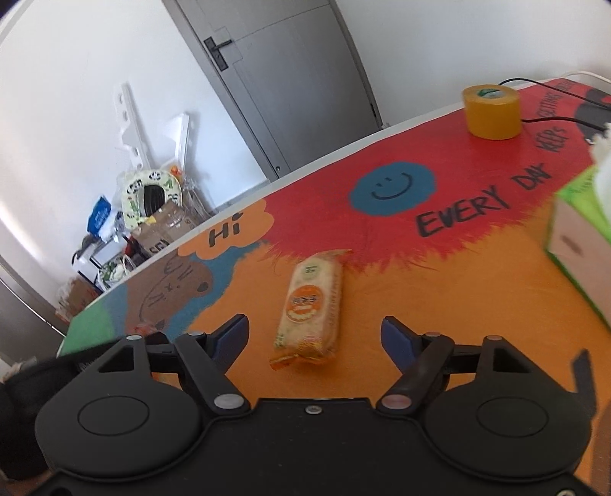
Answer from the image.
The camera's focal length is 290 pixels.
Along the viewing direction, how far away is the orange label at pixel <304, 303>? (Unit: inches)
7.9 inches
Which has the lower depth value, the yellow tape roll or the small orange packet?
the small orange packet
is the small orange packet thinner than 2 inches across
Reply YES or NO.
YES
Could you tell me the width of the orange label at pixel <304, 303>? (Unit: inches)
1.1 inches
